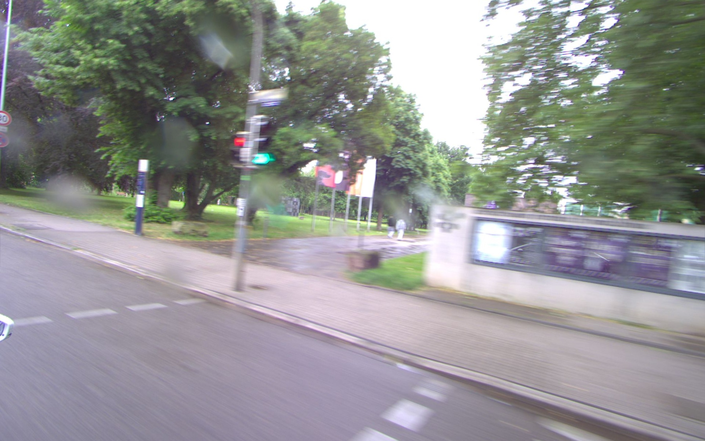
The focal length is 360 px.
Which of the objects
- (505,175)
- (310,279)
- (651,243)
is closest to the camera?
(651,243)

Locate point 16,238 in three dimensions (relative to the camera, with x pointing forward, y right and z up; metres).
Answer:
(10.37, -9.67, -0.23)

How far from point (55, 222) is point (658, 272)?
18.9 metres

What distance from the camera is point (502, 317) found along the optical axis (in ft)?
21.3

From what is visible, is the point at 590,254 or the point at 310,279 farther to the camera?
the point at 310,279

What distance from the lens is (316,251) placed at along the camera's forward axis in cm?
1394

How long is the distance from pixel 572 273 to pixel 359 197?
100ft

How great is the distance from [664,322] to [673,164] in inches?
121

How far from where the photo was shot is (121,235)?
1248cm

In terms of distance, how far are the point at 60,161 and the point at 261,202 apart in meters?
12.9

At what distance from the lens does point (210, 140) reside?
16306 millimetres

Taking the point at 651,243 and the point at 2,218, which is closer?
the point at 651,243

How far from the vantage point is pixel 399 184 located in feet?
114

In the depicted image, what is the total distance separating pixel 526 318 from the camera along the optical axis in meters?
6.42

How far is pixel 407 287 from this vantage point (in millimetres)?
7809

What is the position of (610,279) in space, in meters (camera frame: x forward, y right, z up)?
(6.71, 4.75, -0.88)

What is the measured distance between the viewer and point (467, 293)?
7868mm

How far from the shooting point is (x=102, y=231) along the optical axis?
42.9 feet

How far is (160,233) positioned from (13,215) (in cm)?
716

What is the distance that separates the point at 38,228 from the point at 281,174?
9.68m

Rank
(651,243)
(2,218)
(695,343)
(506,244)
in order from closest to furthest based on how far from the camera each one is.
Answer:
(695,343)
(651,243)
(506,244)
(2,218)

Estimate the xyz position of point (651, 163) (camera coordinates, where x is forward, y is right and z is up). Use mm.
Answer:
(7540, 6188, 1341)

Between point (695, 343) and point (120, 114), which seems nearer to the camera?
point (695, 343)
